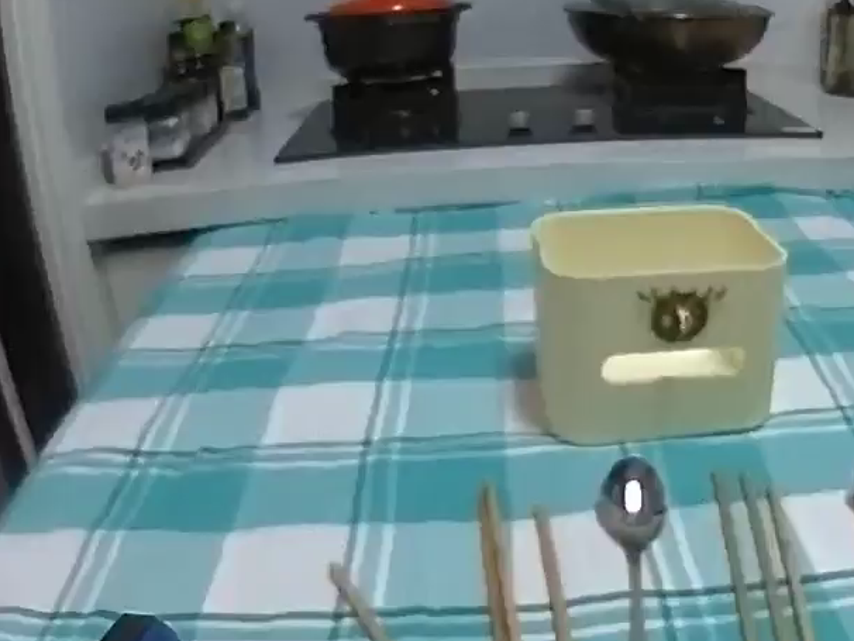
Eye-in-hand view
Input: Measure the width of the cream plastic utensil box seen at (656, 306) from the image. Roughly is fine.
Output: 6 inches
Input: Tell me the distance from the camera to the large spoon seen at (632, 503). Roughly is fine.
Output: 20 inches
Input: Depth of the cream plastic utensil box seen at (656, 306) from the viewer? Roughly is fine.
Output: 21 inches
